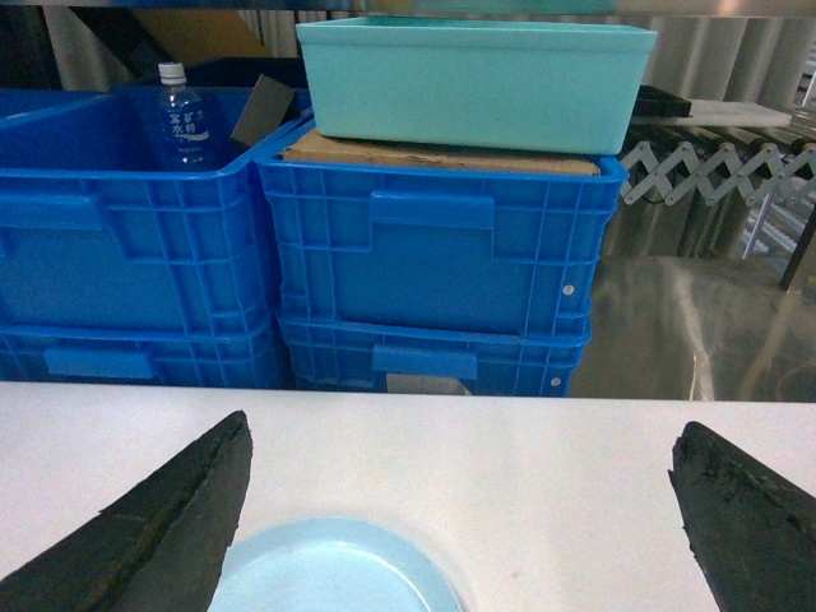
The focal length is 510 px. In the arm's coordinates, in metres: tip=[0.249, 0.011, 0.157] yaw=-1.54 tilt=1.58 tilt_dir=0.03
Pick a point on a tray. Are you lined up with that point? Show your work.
Tray: at (333, 569)
Spot straight below the gripper: below the picture
Offset right in the picture ≈ -0.066 m
Offset up in the picture ≈ 0.133 m
Picture right, in the arm's axes = (cos(yaw), sin(yaw)) = (cos(-1.54), sin(-1.54)) = (0.031, -1.000)
Picture up, in the arm's axes = (-sin(yaw), cos(yaw)) = (1.000, 0.031)
Move = offset right · picture right + offset up · picture up = -0.066 · (0.031, -1.000) + 0.133 · (1.000, 0.031) = (0.131, 0.070) m
Target = tip + move = (0.249, 0.011) + (0.131, 0.070) = (0.380, 0.081) m
Distance to move = √(0.131² + 0.070²) = 0.149 m
Lined up (within 0.02 m)? 0.149 ≥ 0.02, so no
